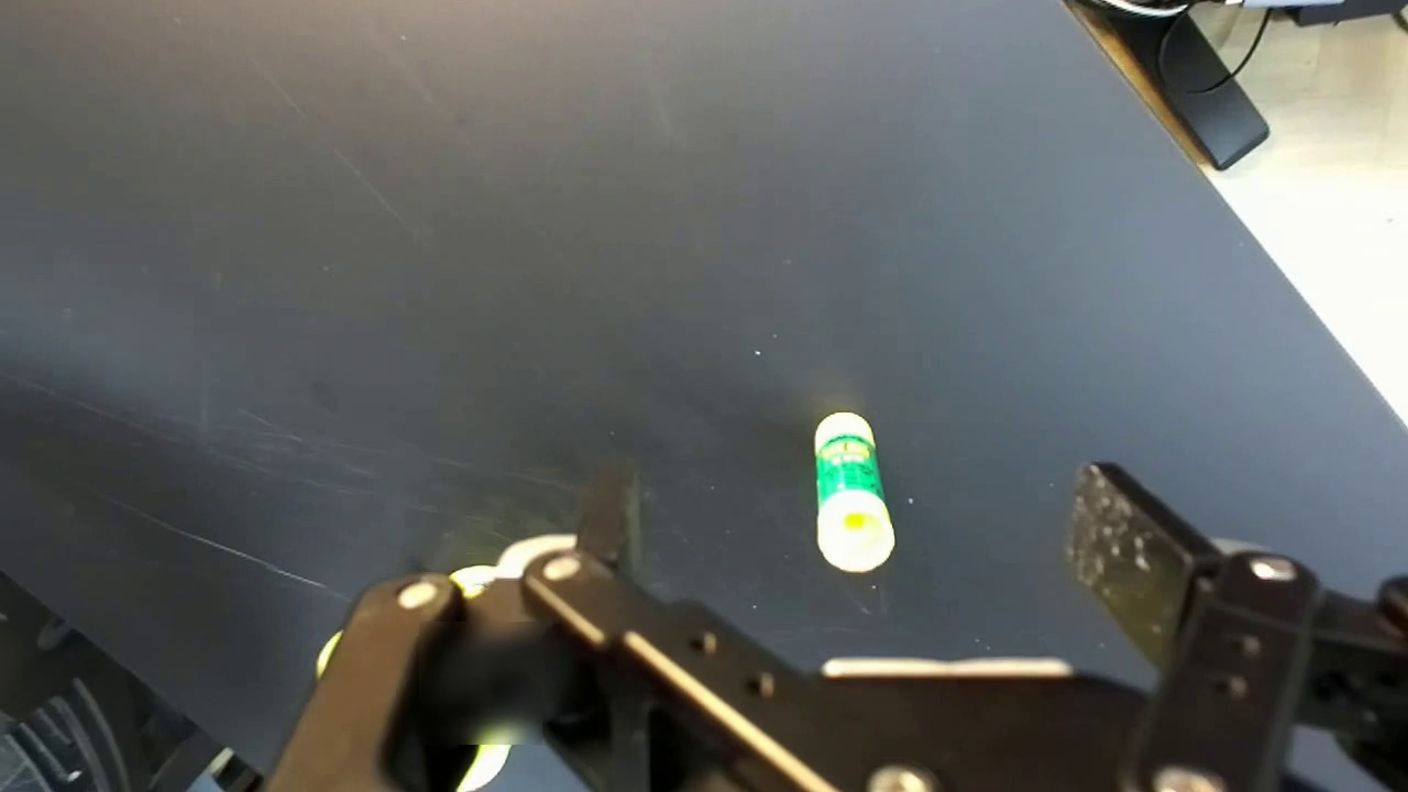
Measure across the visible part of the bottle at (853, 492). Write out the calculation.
Physical size ≈ 2.8 cm
Endpoints: (817, 493), (882, 492)
Size in the image = √((882 − 817)² + (493 − 492)²) = 65 px
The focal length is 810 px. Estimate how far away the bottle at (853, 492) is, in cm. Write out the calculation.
Depth = focal length × physical size ÷ size in the image = 810 × 2.8 ÷ 65 = 34.9 cm
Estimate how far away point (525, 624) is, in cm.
11.2
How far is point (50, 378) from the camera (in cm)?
48.8
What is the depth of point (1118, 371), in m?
0.413
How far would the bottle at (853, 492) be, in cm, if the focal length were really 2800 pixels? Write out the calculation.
Depth = focal length × physical size ÷ size in the image = 2800 × 2.8 ÷ 65 = 120.6 cm
